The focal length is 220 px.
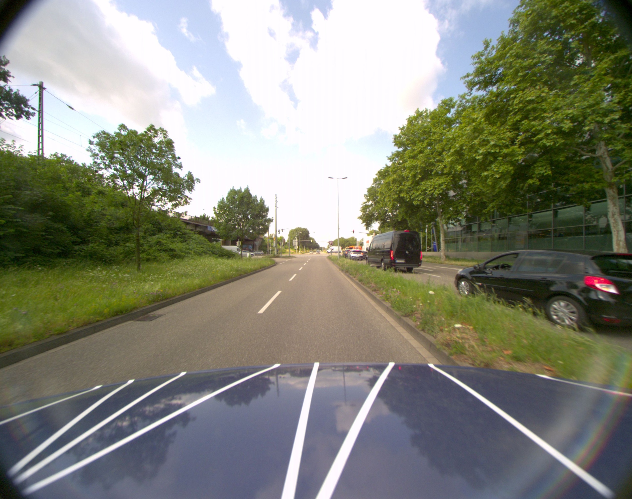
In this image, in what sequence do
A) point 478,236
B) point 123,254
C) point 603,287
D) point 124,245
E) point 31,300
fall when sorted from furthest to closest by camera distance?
point 478,236 > point 124,245 > point 123,254 > point 31,300 > point 603,287

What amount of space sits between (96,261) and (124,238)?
4.25m

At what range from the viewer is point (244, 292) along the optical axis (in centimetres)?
918

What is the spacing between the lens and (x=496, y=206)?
21722mm

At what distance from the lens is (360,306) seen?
6798 mm

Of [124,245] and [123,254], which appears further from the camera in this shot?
[124,245]

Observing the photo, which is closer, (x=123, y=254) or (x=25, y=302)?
(x=25, y=302)

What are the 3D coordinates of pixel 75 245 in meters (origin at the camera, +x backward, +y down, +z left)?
(-11.91, -0.34, 12.96)

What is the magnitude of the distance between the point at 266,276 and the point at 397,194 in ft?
57.7

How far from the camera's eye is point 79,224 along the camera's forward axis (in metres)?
12.5

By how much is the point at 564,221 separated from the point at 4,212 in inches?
1935

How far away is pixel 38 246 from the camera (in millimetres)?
9768

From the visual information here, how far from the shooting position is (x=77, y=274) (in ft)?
27.8

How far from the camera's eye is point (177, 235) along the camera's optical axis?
22.6 m

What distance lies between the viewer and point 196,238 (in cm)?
2411

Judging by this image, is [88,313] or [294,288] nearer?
[88,313]

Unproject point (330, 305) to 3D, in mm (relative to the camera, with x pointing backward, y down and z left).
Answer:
(-7034, 1687, -415)

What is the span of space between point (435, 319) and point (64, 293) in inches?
417

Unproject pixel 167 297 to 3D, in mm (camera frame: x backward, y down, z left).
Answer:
(-7035, 1438, 4761)

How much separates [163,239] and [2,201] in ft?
34.8

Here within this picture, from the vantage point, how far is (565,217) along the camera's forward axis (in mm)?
27139

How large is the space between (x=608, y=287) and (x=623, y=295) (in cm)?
53

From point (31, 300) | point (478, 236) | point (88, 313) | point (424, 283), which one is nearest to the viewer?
point (88, 313)
